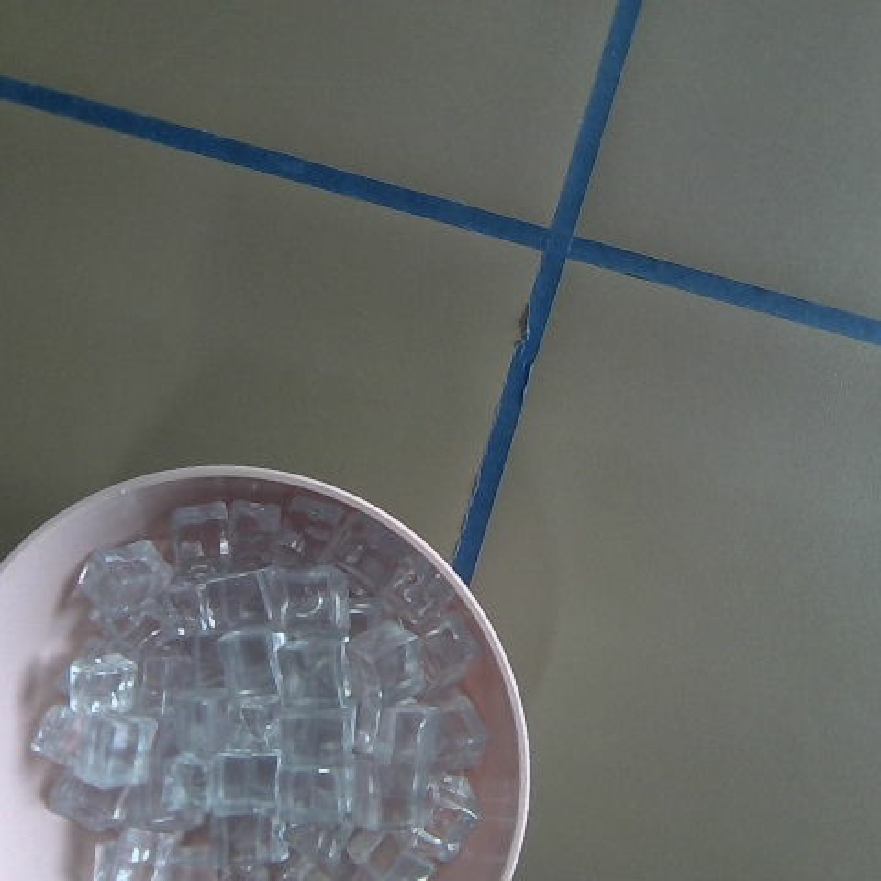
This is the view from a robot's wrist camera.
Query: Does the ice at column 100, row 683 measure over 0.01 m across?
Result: yes
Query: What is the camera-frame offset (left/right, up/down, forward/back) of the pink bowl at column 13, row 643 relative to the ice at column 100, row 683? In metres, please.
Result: 0.028 m to the left / 0.017 m up / 0.008 m back
